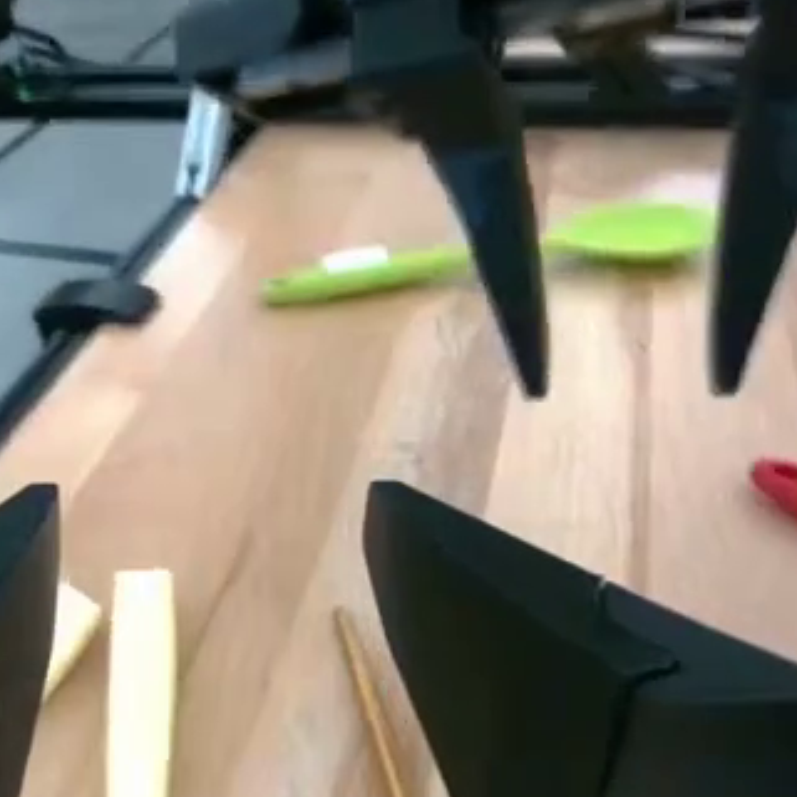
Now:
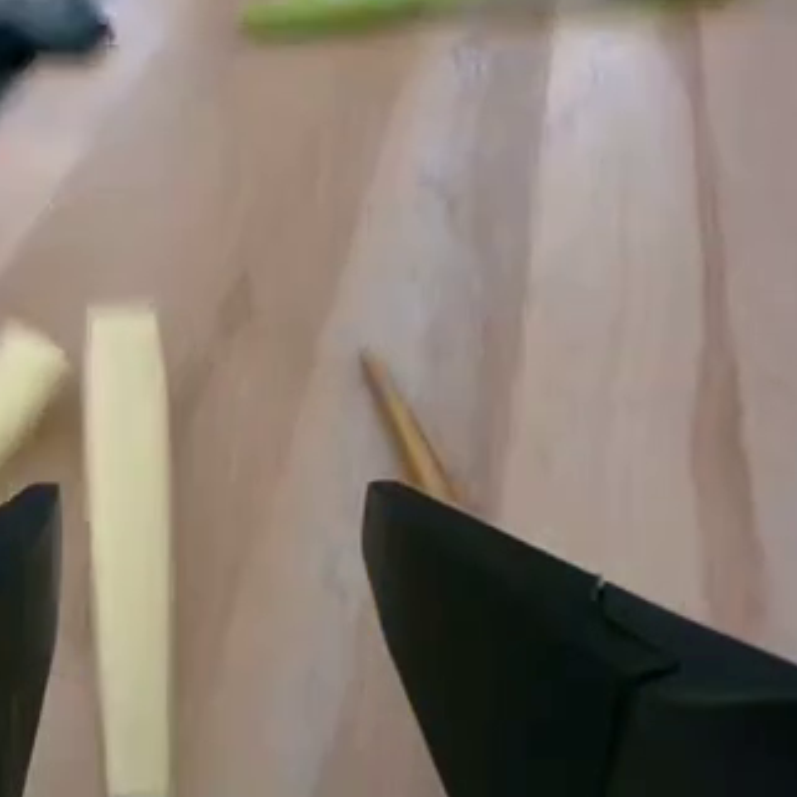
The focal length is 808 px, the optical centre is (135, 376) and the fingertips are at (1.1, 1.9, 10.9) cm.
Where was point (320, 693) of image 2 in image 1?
out of view
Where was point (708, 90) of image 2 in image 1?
[651, 361]
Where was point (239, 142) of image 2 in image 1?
[255, 406]
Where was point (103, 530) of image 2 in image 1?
[114, 764]
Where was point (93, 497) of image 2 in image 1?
[110, 730]
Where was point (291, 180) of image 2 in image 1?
[294, 442]
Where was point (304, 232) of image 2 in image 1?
[299, 493]
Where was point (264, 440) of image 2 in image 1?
[250, 686]
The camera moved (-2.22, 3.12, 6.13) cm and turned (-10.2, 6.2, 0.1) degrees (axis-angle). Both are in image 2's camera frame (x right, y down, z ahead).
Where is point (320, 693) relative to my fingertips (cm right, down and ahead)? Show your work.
In image 1: out of view, so can't triangulate
Depth by eye ≈ 15.0 cm
Right of the camera = (x - centre x) × depth / focal length = (320 - 135) × 15.0 / 808 = 3.4 cm
Down from the camera = (y - centre y) × depth / focal length = (693 - 376) × 15.0 / 808 = 5.9 cm
From the fingertips = (right, down, depth) - fingertips = (3.4, 5.9, 15.0) - (1.1, 1.9, 10.9) = (2.3, 4.0, 4.1) cm
Between the fingers? no
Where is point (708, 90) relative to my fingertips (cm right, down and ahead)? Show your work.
In image 1: (651, 361)
Lens distortion: small
With the camera's turn undone = (651, 361) rotated by (10.2, -6.2, -0.1) degrees = (543, 219)
Shift in x = 543 - 708 = -165 px
Pixels from centre = 543 - 135 = 408 px
Depth = (focal length × move right - pixels from centre × move ahead) / shift = (808 × (-2.22) - 408 × 6.13) / (-165) = (-1793.76 - 2501.04) / (-165) = -4294.8 / (-165) = 26.0 cm
Right of the camera ≈ 18.7 cm
Down from the camera ≈ -9.3 cm
From the fingertips = (right, down, depth) - fingertips = (18.7, -9.3, 26.0) - (1.1, 1.9, 10.9) = (17.6, -11.2, 15.1) cm
Between the fingers? no
